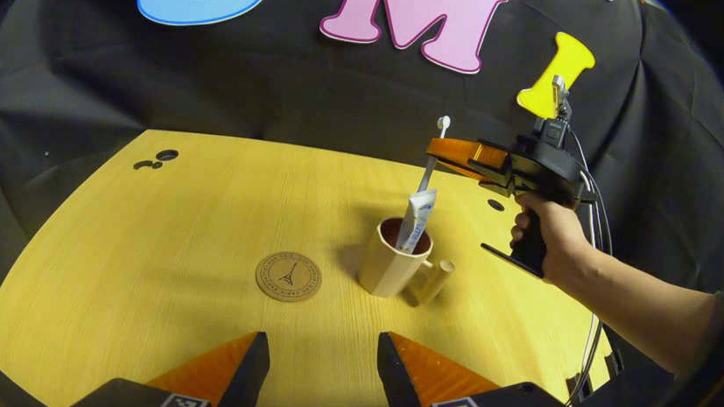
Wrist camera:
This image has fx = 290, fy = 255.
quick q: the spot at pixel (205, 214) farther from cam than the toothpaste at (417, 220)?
Yes.
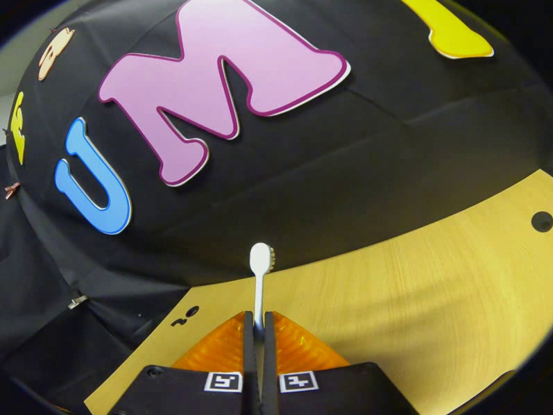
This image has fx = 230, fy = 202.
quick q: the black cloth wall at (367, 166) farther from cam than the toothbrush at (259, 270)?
Yes.
